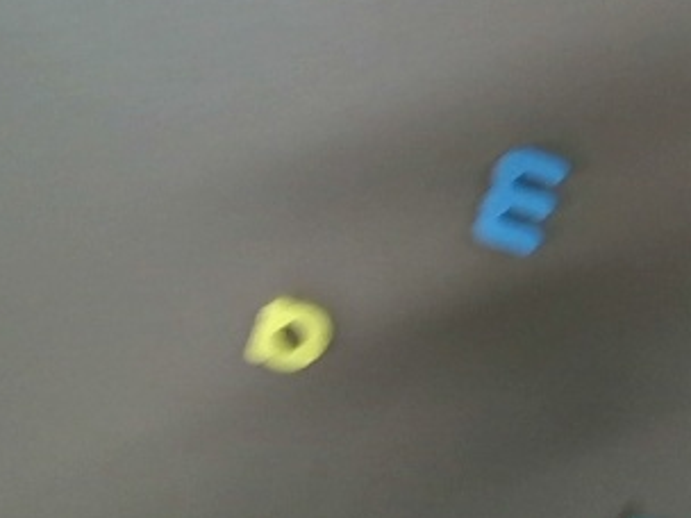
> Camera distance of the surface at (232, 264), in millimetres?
roughly 338 mm
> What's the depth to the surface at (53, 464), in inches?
roughly 14.3 in
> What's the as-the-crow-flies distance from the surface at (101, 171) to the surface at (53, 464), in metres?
roughly 0.118 m
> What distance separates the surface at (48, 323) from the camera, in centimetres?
roughly 34.7 cm
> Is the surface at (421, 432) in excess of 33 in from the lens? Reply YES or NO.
NO
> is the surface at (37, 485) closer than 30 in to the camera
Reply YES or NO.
YES
